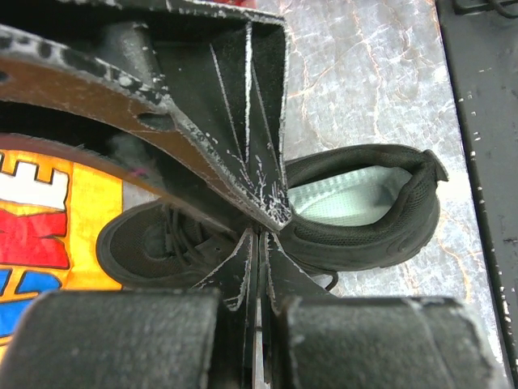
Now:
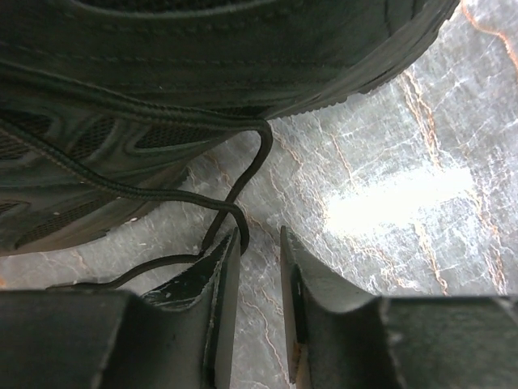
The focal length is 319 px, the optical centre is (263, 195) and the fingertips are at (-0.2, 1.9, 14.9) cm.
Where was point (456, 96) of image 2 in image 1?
[431, 281]
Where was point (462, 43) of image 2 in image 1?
[436, 255]
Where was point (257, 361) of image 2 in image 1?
out of view
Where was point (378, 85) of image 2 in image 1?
[389, 266]
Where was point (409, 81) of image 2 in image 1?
[407, 267]
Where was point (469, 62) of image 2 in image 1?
[438, 265]
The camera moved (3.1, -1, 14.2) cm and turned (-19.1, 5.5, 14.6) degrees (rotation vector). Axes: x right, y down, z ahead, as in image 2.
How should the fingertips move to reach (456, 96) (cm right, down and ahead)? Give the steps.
Same point in image 1: (431, 281)
Lens distortion: small
With the camera's turn undone = (431, 281) rotated by (19.1, -5.5, -14.6) degrees = (394, 134)
Shift in x = 394 - 456 = -62 px
Pixels from centre = 394 - 263 = 131 px
Depth = (focal length * move right - pixels from centre * move ahead) / shift = (319 * 3.1 - 131 * 14.2) / (-62) = (988.9 - 1860.2) / (-62) = -871.3 / (-62) = 14.1 cm
Right of the camera = (x - centre x) * depth / focal length = (456 - 263) * 14.1 / 319 = 8.5 cm
Down from the camera = (y - centre y) * depth / focal length = (96 - 195) * 14.1 / 319 = -4.4 cm
From the fingertips = (right, down, depth) - fingertips = (8.5, -4.4, 14.1) - (-0.2, 1.9, 14.9) = (8.7, -6.3, -0.8) cm
Between the fingers? no
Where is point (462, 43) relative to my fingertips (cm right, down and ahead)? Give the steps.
Same point in image 1: (436, 255)
Lens distortion: small
With the camera's turn undone = (436, 255) rotated by (19.1, -5.5, -14.6) degrees = (396, 108)
Shift in x = 396 - 462 = -66 px
Pixels from centre = 396 - 263 = 133 px
Depth = (focal length * move right - pixels from centre * move ahead) / shift = (319 * 3.1 - 133 * 14.2) / (-66) = (988.9 - 1888.6) / (-66) = -899.7 / (-66) = 13.6 cm
Right of the camera: about 8.6 cm
Down from the camera: about -6.7 cm
From the fingertips = (right, down, depth) - fingertips = (8.6, -6.7, 13.6) - (-0.2, 1.9, 14.9) = (8.8, -8.6, -1.3) cm
Between the fingers? no
